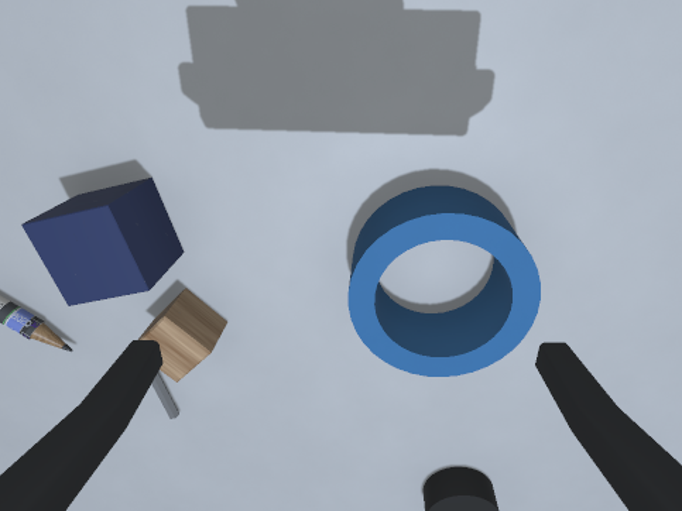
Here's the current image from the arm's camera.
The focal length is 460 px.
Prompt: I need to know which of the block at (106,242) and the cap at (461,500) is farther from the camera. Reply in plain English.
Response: As for the block at (106,242) and the cap at (461,500), the farther away is the cap.

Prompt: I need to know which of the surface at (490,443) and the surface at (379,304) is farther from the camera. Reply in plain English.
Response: As for the surface at (490,443) and the surface at (379,304), the farther away is the surface at (490,443).

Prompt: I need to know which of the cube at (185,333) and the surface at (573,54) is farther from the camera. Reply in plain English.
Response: As for the cube at (185,333) and the surface at (573,54), the farther away is the cube at (185,333).

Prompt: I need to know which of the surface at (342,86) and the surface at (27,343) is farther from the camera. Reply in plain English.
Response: As for the surface at (342,86) and the surface at (27,343), the farther away is the surface at (27,343).

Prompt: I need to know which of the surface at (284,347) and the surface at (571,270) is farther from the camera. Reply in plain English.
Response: As for the surface at (284,347) and the surface at (571,270), the farther away is the surface at (284,347).

